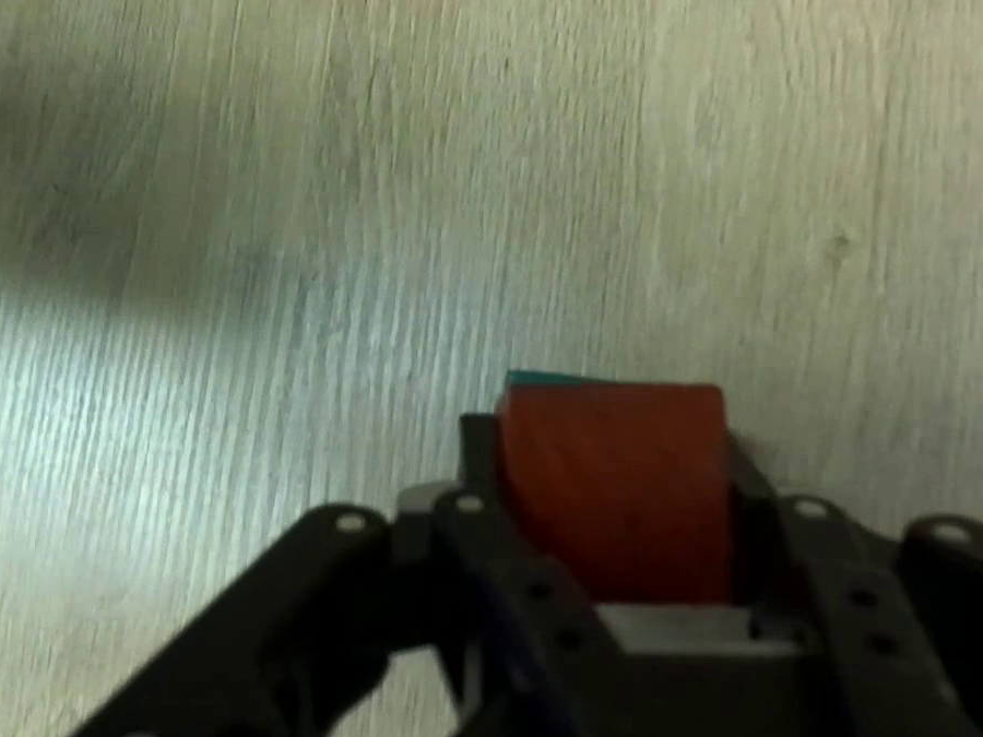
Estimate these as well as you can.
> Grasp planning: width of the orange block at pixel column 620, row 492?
About 3.9cm
